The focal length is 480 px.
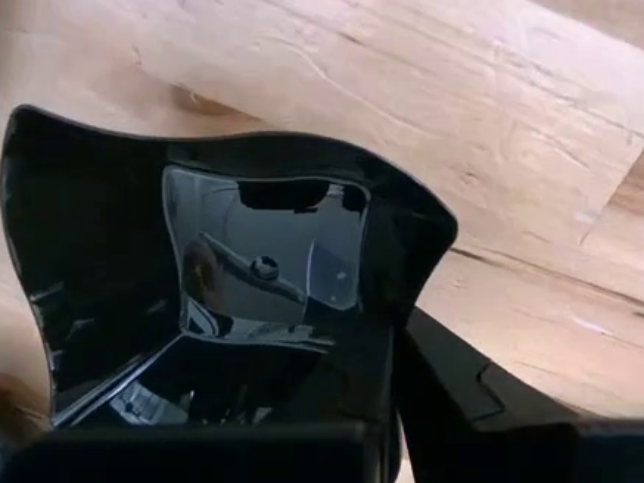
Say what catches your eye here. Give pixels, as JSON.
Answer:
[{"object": "wavy-rimmed dish", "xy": [210, 267]}]

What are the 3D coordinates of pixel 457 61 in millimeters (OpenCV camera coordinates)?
(29, -39, 101)

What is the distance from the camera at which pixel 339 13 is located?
10.1 centimetres

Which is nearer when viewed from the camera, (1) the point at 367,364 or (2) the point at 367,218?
(1) the point at 367,364

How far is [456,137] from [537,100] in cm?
1.9

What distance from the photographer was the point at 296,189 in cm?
10.2

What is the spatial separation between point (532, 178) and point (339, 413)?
77 mm

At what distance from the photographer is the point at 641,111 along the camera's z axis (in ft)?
0.32

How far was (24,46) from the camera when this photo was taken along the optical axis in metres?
0.12

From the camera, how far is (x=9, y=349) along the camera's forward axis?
16.6 cm

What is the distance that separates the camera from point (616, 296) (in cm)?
11.7

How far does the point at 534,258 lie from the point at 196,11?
0.10m

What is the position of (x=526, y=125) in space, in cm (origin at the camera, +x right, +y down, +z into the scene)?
(4.6, -2.6, 10.4)

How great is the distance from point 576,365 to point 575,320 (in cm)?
1.5

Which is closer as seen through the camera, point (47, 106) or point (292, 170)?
point (292, 170)

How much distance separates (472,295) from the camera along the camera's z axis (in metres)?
0.12

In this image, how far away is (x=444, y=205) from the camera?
0.10 meters

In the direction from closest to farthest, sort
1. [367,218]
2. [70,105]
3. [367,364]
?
[367,364] < [367,218] < [70,105]
